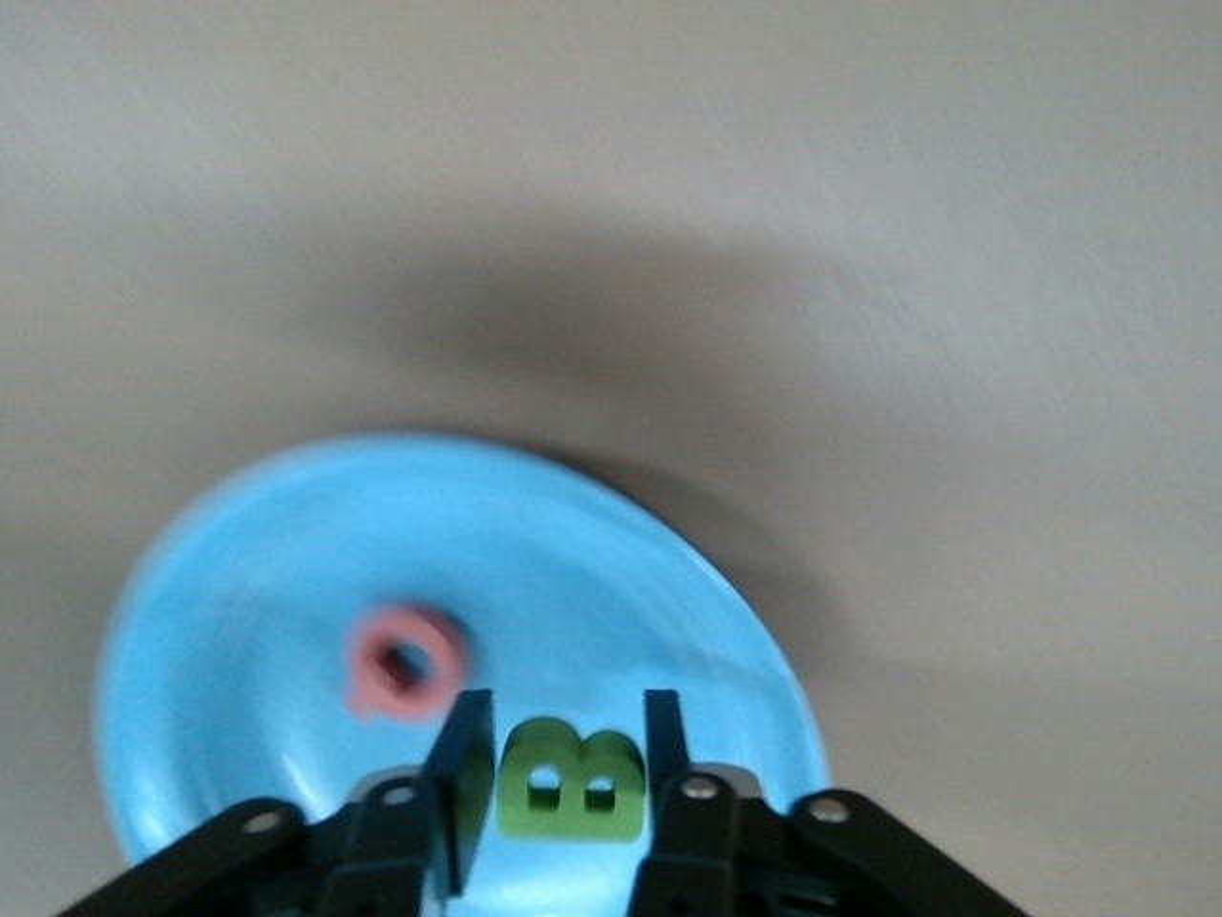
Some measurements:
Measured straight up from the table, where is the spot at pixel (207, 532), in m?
0.021

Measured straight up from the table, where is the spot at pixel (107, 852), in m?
0.000

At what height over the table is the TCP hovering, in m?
0.046

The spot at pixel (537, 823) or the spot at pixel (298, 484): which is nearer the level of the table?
spot at pixel (298, 484)

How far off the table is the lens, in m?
0.192

